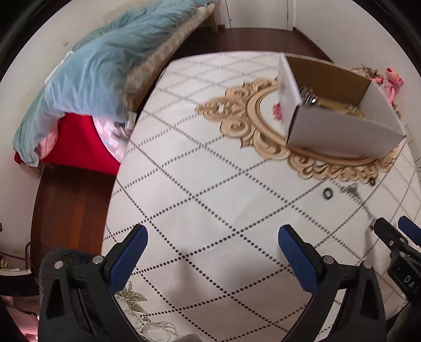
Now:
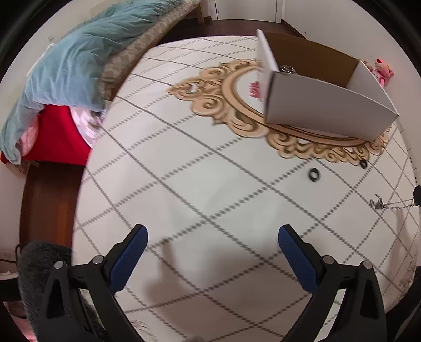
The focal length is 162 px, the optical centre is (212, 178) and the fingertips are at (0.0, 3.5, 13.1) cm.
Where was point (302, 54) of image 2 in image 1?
[319, 76]
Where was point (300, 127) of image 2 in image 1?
[317, 148]
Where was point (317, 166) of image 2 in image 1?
[331, 186]
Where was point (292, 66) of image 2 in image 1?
[310, 87]
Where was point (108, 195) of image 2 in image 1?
[140, 208]
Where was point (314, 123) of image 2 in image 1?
[330, 145]
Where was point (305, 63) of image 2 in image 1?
[323, 85]
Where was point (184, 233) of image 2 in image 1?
[215, 244]
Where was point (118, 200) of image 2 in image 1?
[152, 212]
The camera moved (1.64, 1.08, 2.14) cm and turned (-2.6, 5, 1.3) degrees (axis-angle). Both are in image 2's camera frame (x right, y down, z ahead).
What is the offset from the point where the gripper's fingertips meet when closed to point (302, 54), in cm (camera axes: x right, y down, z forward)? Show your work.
Same point in image 1: (319, 76)
Lens distortion: too large to triangulate
Depth: about 15.5 cm
Right of the camera: about 13.3 cm
Down from the camera: about -18.3 cm
From the fingertips = (right, down, depth) - fingertips = (13.3, -18.3, 15.5) - (0.0, 3.5, 13.1) = (13.3, -21.8, 2.4) cm
Between the fingers? no
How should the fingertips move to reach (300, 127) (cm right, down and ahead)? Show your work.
Same point in image 1: (317, 148)
Lens distortion: too large to triangulate
Depth: about 16.1 cm
Right of the camera: about 10.3 cm
Down from the camera: about -6.0 cm
From the fingertips = (right, down, depth) - fingertips = (10.3, -6.0, 16.1) - (0.0, 3.5, 13.1) = (10.3, -9.5, 3.0) cm
Between the fingers? no
